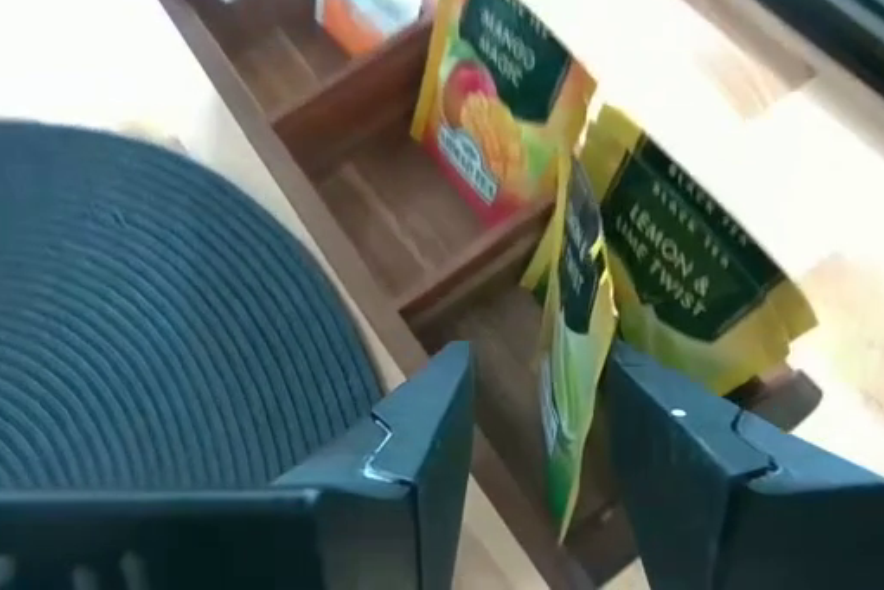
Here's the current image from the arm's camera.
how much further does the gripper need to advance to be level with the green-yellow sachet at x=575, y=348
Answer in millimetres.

6 mm

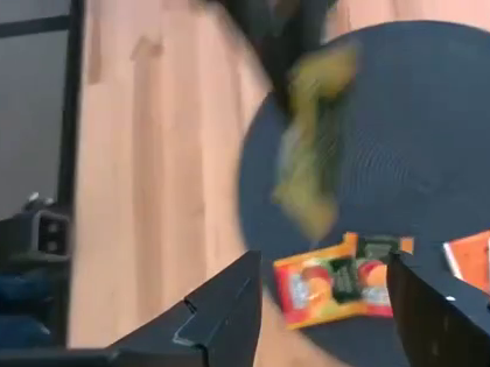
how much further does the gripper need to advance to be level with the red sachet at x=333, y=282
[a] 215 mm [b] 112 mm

a

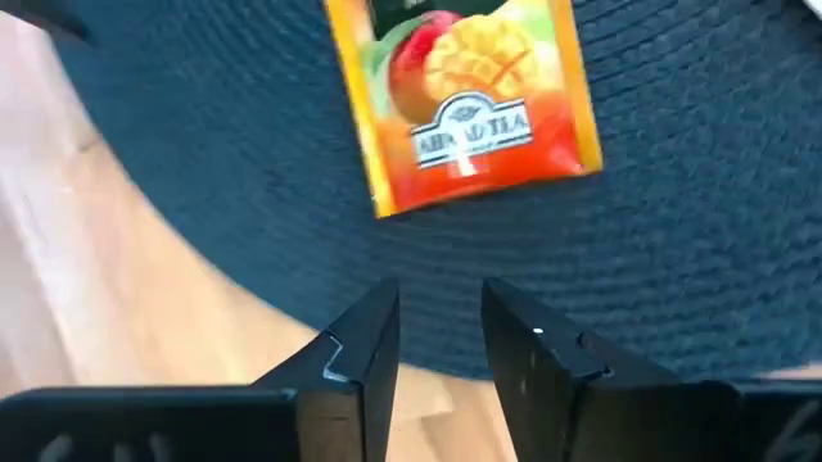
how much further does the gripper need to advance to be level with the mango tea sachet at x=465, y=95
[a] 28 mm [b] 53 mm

a

